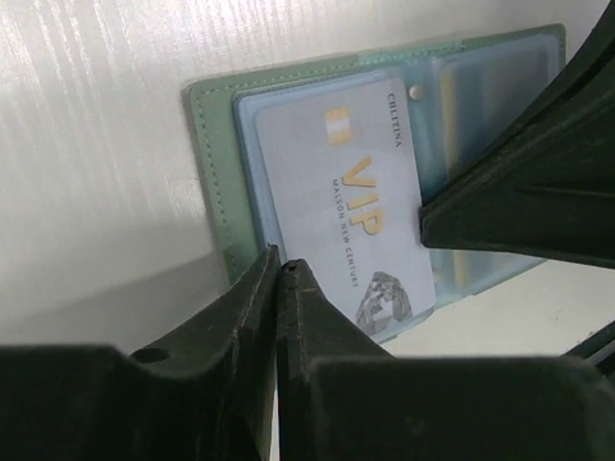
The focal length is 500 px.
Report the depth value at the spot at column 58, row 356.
0.035 meters
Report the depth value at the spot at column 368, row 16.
0.164 meters
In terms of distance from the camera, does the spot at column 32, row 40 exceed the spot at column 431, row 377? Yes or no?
yes
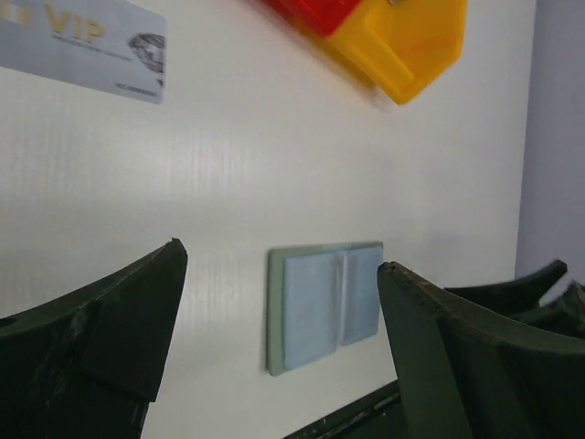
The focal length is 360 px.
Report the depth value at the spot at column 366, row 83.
0.361 meters
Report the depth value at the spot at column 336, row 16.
0.263 meters
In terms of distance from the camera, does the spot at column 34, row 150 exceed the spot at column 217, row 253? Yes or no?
no
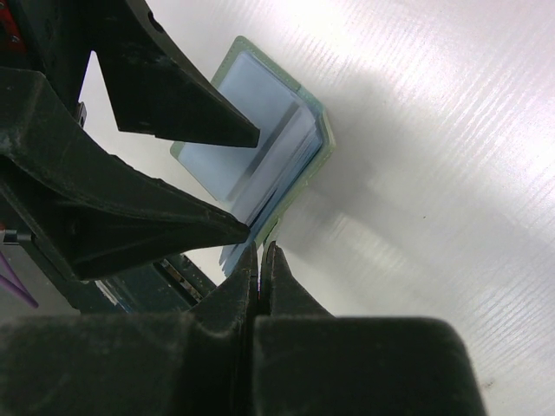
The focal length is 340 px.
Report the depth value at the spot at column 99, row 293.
0.344 meters
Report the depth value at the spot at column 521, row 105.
0.170 meters
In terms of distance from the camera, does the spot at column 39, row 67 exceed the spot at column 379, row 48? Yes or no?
no
